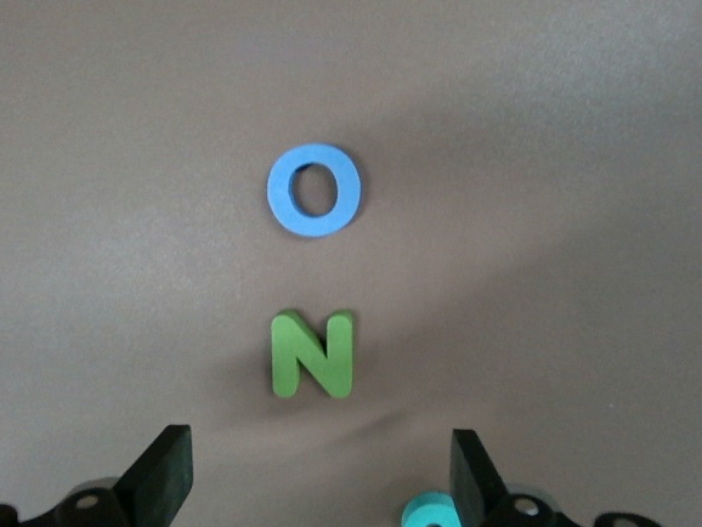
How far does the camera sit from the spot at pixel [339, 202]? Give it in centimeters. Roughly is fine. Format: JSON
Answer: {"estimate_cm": 17}
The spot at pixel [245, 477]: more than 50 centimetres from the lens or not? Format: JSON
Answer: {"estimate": false}
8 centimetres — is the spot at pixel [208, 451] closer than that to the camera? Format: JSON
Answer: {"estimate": false}
